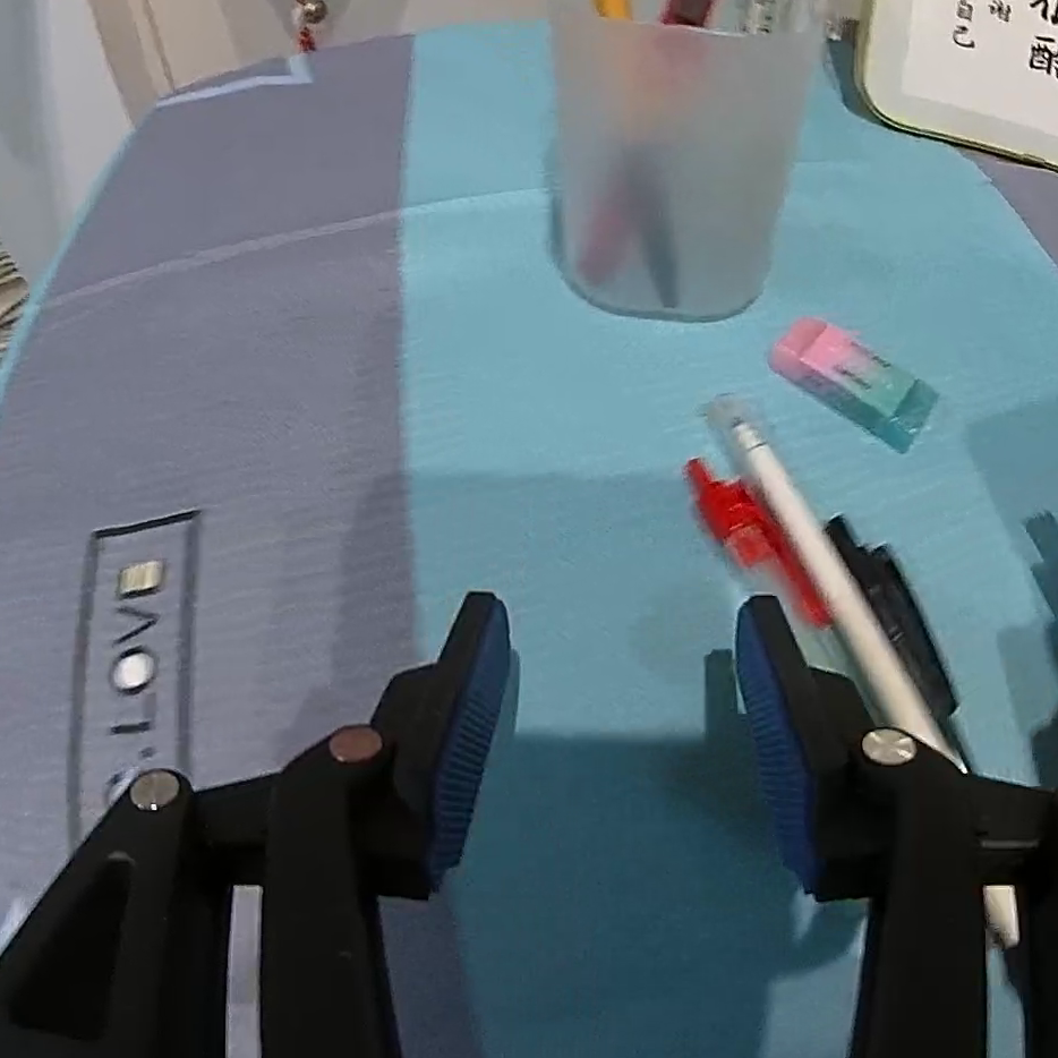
Operator: Suppose two copies of the red pen at pixel 747,531 slid sideways at the same speed in opposite directions. Which way, left or right, is the one that exits the photo last going?
Robot: Left
Operator: In a list sorted by increasing x-coordinate, would an object exactly at the image centre come before or after the pink-and-green eraser?
Robot: Before
